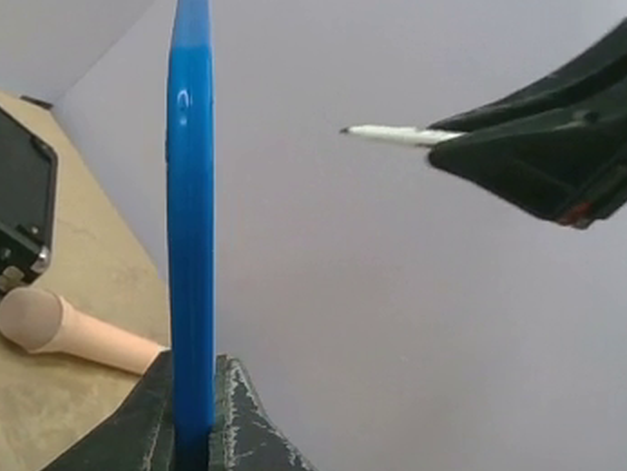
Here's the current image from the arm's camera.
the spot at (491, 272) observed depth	31.4 inches
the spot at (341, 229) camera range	33.4 inches
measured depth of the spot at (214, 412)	4.2 inches
